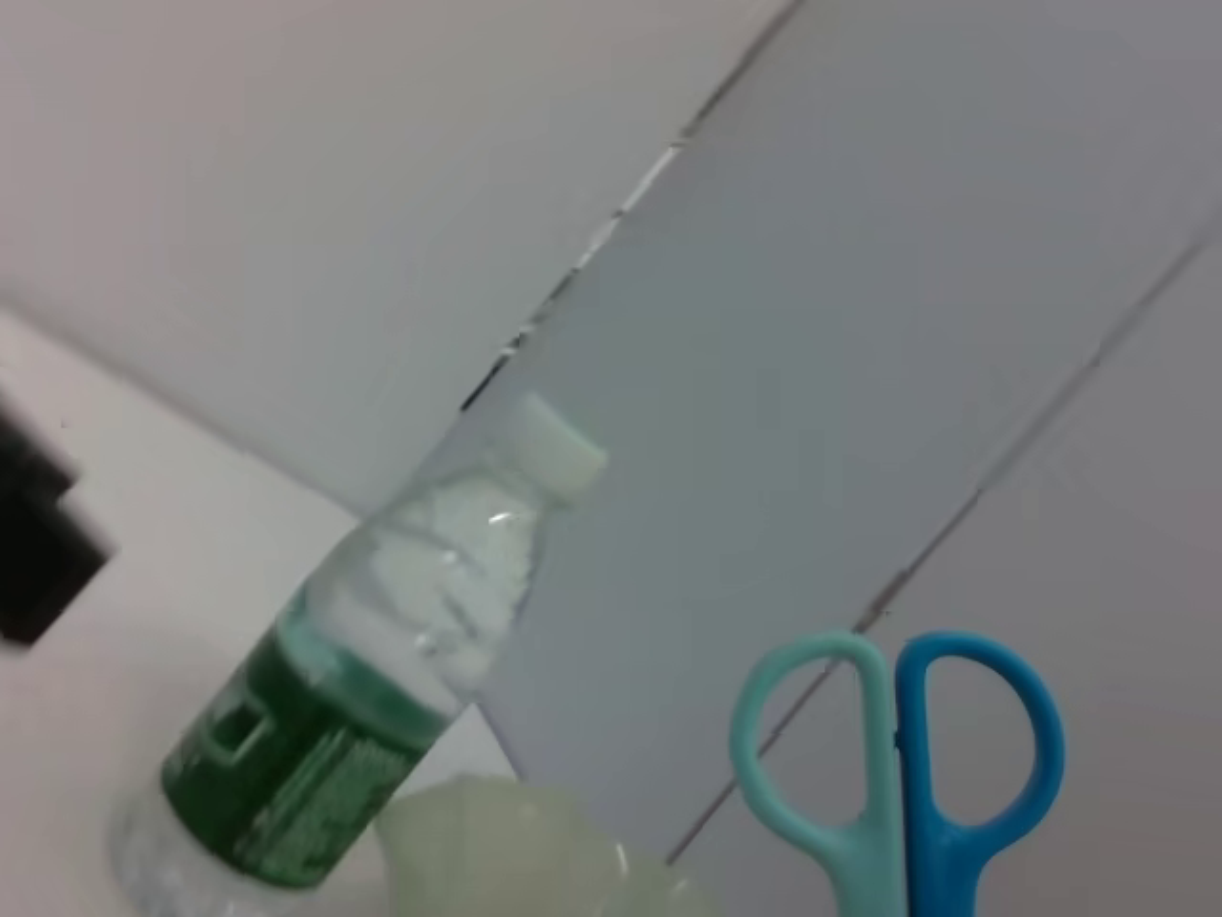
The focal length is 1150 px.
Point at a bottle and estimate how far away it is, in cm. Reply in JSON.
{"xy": [384, 644], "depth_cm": 31.9}
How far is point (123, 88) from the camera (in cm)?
66.3
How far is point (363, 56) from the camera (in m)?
0.70
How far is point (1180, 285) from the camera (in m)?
0.50
